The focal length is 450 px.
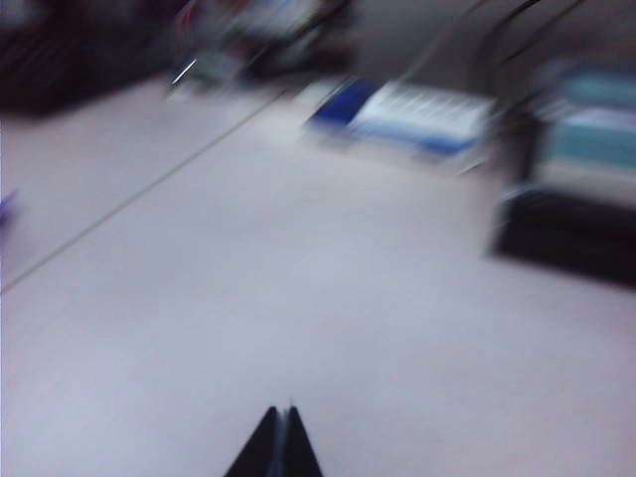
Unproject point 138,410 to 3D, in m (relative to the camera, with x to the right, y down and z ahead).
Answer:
(-0.101, 0.094, 0.247)

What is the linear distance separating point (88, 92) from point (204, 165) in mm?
265

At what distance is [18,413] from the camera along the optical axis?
0.800ft

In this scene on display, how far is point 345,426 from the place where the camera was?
0.241 metres

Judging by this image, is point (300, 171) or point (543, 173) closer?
point (543, 173)

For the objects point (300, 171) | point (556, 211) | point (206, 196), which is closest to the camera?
point (556, 211)

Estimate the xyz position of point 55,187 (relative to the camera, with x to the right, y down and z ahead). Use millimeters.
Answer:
(-250, -46, 423)

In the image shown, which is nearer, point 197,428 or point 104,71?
point 197,428

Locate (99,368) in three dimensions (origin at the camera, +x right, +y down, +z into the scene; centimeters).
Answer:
(-13.2, 7.7, 26.8)

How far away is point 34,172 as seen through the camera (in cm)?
44.2

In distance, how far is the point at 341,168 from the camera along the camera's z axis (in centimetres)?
45.9

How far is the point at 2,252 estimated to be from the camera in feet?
1.143

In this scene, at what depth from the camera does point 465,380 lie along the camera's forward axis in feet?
0.872

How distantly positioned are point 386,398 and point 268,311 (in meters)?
0.097

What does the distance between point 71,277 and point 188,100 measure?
335 millimetres

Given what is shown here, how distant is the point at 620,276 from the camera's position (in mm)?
331

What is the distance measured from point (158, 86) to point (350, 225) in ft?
1.320

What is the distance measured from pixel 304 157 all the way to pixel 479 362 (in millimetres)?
282

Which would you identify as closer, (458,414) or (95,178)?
(458,414)

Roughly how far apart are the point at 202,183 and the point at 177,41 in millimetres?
375

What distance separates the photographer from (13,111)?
555 mm

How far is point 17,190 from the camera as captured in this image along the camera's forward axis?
418mm

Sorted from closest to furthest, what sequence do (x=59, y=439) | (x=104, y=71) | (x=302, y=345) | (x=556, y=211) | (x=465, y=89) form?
(x=59, y=439) < (x=302, y=345) < (x=556, y=211) < (x=465, y=89) < (x=104, y=71)
